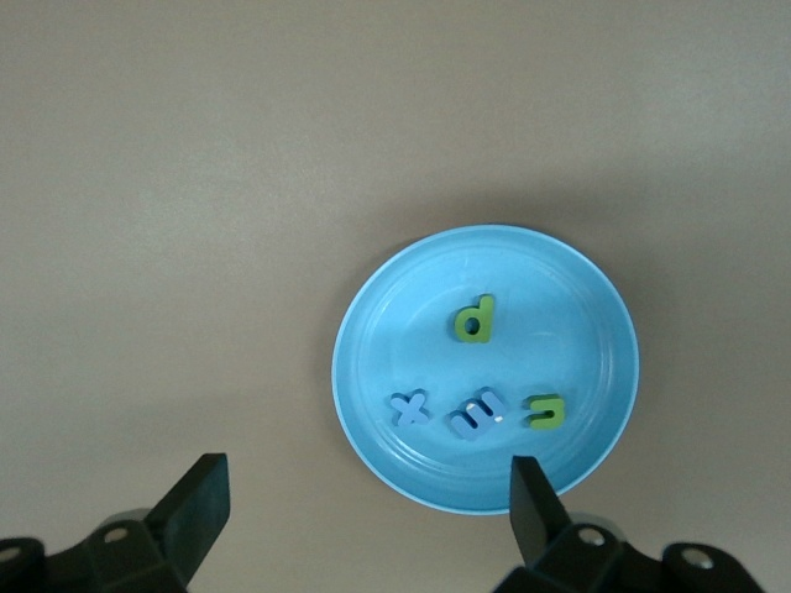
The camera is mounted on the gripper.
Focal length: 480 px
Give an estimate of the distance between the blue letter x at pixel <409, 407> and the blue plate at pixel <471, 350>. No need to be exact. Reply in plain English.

They're about 6 centimeters apart.

